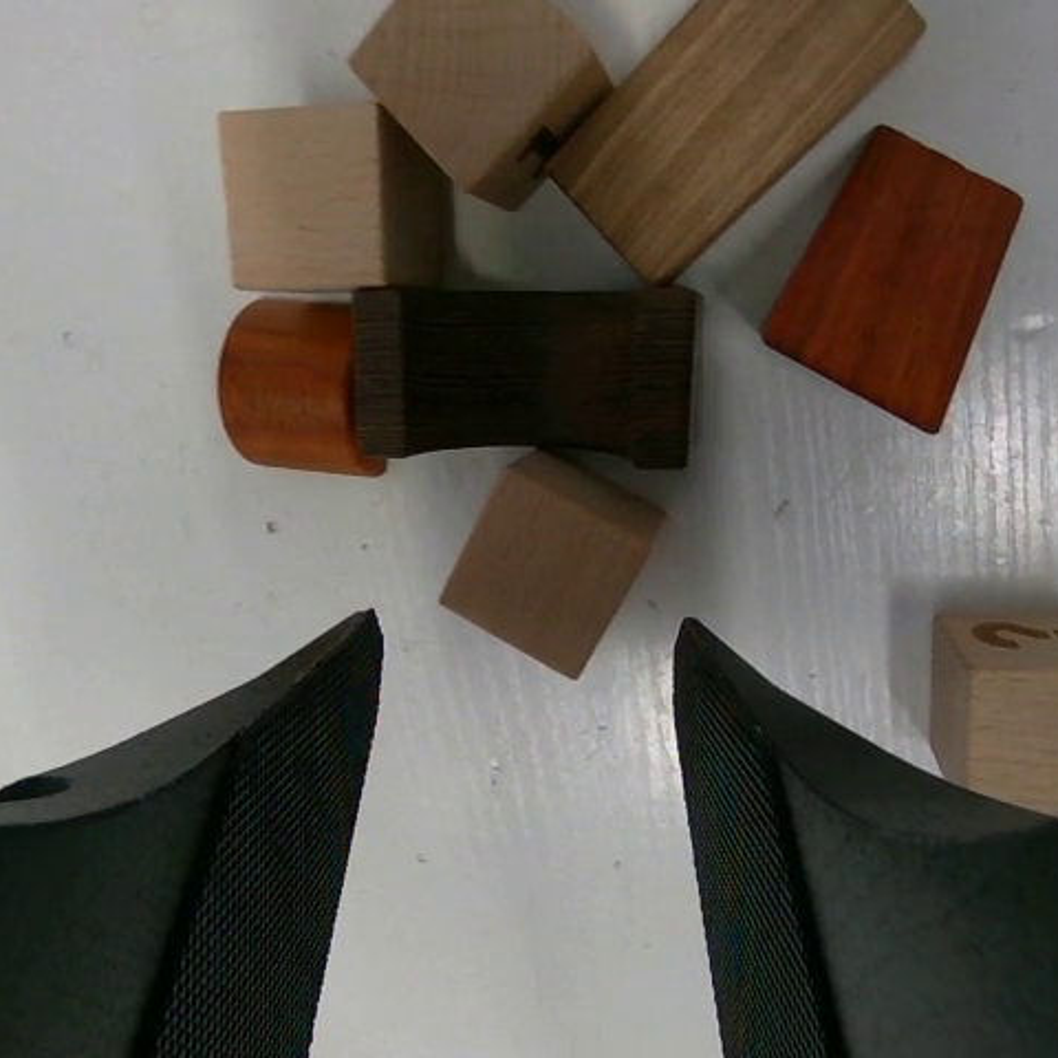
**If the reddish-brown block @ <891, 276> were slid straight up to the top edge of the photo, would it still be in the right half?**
Yes

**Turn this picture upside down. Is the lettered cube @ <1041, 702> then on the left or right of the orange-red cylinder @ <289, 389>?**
Left

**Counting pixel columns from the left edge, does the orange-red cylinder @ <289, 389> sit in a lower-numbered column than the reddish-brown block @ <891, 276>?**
Yes

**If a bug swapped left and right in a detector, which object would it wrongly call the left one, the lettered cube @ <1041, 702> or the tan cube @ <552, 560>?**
The lettered cube

